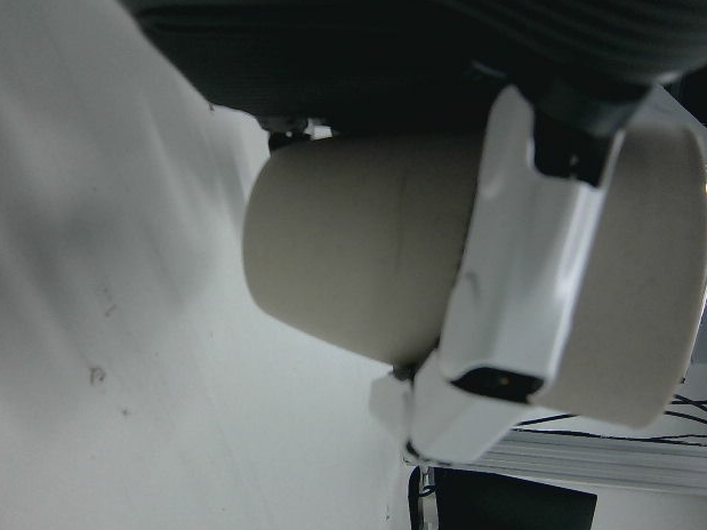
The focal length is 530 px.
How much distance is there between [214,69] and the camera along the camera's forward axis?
3.55 inches

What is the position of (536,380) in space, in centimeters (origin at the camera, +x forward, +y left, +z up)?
(8.2, -2.8, -1.8)

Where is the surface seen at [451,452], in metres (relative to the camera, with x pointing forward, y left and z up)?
(0.100, -0.019, -0.036)

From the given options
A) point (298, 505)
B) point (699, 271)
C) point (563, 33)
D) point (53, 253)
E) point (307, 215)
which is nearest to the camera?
point (563, 33)

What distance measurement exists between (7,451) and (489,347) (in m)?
0.140

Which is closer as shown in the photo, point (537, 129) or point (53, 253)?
point (537, 129)

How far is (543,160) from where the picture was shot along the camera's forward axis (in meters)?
0.075

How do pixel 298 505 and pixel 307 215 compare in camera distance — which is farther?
pixel 298 505

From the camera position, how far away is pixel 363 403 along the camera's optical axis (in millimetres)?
545

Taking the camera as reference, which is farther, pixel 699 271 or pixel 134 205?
pixel 134 205

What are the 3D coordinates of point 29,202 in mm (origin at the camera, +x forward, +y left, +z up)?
(152, 94, 18)

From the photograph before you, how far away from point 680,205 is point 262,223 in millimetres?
87

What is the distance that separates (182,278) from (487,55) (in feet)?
0.596

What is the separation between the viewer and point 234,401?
0.899 ft

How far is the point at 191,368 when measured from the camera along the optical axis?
9.24 inches

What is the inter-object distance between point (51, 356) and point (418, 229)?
12.3 cm

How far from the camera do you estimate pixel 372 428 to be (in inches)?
23.16

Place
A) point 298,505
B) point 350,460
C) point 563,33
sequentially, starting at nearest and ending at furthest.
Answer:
point 563,33, point 298,505, point 350,460

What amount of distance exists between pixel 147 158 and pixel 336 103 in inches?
5.24

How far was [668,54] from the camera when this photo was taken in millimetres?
60

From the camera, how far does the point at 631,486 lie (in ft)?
2.282

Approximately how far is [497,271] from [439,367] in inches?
0.83

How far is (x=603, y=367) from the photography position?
9.5 centimetres
